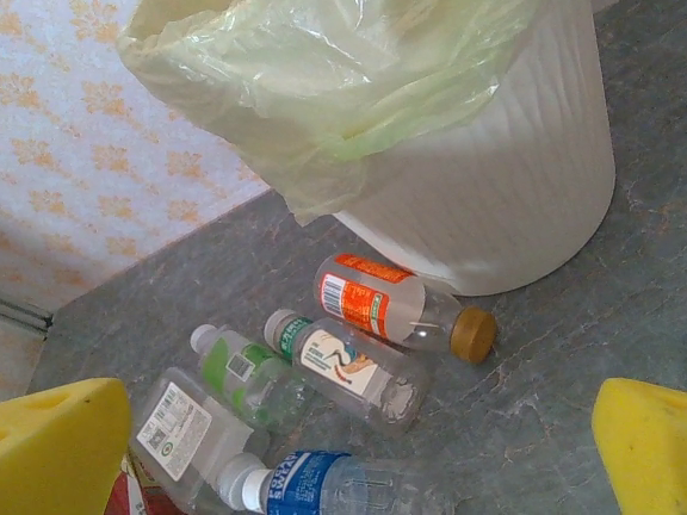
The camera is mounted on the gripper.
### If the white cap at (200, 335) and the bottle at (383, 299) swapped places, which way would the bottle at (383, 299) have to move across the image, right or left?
Left.

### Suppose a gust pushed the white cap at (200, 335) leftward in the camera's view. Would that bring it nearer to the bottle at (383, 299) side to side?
No.

